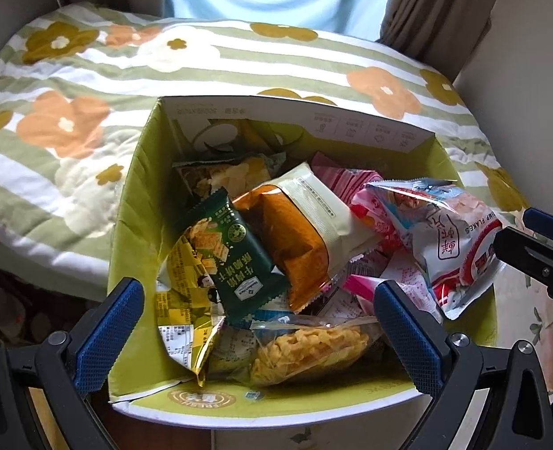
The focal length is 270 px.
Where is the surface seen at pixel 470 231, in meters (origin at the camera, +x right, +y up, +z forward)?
(0.140, -0.008, 0.161)

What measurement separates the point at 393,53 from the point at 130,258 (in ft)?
4.175

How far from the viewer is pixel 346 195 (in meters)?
0.251

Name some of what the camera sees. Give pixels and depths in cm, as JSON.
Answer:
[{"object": "dark green cracker packet", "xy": [236, 260], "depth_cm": 19.9}, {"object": "striped flower quilt", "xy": [52, 100], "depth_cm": 48.2}, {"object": "open green cardboard box", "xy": [131, 216], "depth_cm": 17.5}]

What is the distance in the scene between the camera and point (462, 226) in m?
0.167

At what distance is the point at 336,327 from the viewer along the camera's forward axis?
0.180 meters

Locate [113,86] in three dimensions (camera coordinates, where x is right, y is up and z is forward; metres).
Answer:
(-0.469, 0.392, 0.610)

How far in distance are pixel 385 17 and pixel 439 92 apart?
44.8cm

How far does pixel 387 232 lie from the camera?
22.3 centimetres

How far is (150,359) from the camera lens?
16.3 cm

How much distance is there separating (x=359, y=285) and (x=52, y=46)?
1116 millimetres

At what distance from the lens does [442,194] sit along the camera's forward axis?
0.193m

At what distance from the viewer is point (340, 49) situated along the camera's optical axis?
868 millimetres

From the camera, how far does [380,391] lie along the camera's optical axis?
0.520 ft

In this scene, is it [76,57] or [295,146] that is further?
[76,57]

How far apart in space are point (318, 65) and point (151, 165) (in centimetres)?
80.2

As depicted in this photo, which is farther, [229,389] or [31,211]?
[31,211]
